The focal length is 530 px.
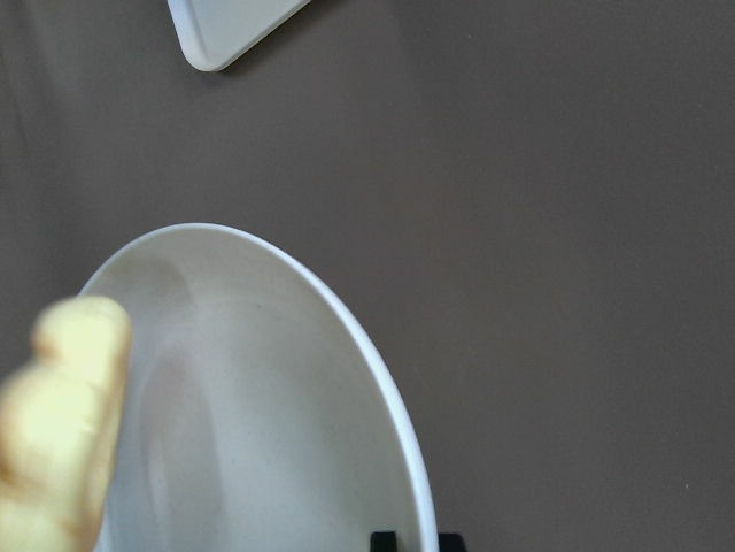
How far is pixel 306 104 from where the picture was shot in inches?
15.27

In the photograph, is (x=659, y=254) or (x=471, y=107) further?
(x=471, y=107)

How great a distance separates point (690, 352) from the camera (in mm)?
275

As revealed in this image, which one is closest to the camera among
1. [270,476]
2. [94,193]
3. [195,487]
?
[270,476]

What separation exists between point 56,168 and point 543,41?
1.653ft

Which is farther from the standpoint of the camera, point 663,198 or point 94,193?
point 94,193

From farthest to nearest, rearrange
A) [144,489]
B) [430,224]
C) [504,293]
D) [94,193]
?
[94,193]
[430,224]
[504,293]
[144,489]

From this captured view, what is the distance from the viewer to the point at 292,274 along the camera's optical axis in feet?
0.539

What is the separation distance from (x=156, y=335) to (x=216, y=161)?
0.873 ft

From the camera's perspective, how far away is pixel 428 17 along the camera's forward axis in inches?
13.14

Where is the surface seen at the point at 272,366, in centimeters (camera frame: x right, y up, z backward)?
(-3.2, -3.0, -17.6)

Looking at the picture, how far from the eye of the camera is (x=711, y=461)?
27.4 centimetres

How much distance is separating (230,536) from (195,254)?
103 millimetres

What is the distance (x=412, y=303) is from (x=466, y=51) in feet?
0.528

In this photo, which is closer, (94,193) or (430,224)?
(430,224)

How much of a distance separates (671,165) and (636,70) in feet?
0.173

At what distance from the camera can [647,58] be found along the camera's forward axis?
0.900 feet

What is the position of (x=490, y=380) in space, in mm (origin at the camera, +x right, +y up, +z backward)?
(76, -66, -332)

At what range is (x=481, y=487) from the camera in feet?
1.117

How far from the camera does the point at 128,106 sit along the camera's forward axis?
49.3 centimetres

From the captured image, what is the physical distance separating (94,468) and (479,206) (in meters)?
0.244

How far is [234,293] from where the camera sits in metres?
0.181

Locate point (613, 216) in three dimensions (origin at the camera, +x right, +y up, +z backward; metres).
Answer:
(0.133, 0.031, -0.289)
